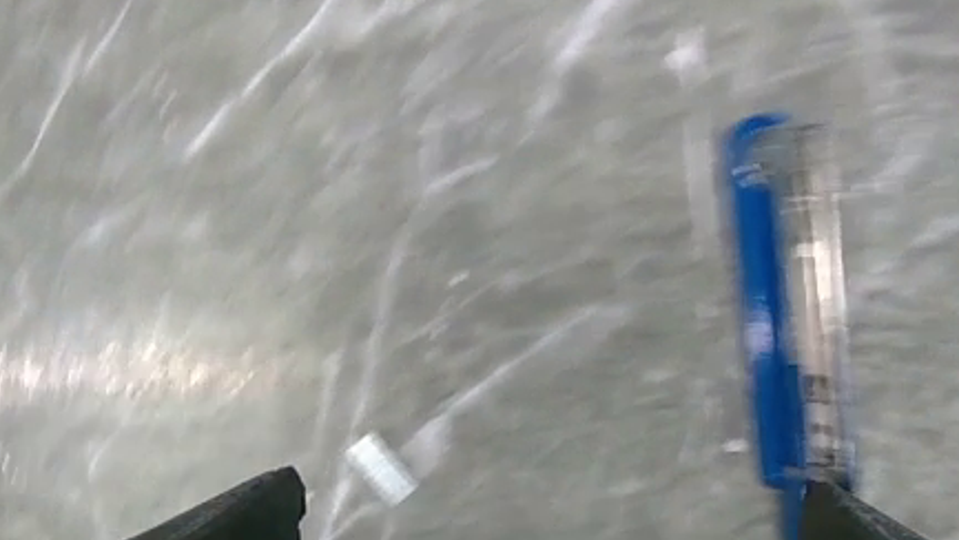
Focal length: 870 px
In the pointing direction, the distance still to close between the jaws and the blue stapler at (785, 344) is 6.0 in.
The left/right displacement of the blue stapler at (785, 344) relative to the tool tip is 3.3 in to the right.
